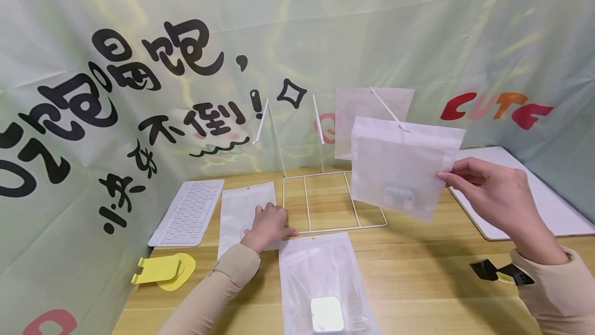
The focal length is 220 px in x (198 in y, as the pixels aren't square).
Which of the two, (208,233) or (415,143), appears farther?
(208,233)

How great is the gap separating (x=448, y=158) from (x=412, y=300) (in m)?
0.295

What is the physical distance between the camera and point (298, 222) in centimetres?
57.0

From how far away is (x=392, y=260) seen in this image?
46.1 cm

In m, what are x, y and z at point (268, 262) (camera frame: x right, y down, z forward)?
(-0.056, 0.236, 0.488)

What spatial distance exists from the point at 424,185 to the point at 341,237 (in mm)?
229

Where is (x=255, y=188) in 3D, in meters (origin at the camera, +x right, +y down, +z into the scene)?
(-0.117, 0.071, 0.665)

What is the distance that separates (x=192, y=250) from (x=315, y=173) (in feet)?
1.340

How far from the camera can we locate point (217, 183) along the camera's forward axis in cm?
71.2

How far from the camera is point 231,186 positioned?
2.273ft

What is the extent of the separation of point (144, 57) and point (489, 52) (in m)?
0.696

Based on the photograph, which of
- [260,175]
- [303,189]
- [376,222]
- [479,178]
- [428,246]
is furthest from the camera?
[260,175]

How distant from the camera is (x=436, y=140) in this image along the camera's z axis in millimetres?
324

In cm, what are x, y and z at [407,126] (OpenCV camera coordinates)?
(17.9, -7.2, 34.3)

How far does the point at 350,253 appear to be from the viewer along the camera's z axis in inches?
18.66

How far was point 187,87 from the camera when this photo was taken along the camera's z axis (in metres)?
0.482

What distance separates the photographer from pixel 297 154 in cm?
65.5

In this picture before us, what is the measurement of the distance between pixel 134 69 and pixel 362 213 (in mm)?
631

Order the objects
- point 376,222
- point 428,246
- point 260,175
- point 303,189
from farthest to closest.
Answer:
point 260,175 > point 303,189 > point 376,222 > point 428,246

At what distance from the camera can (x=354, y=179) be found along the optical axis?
47.7 cm

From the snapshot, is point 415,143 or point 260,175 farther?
point 260,175

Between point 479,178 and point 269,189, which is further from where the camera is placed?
point 269,189

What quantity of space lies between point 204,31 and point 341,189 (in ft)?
1.658
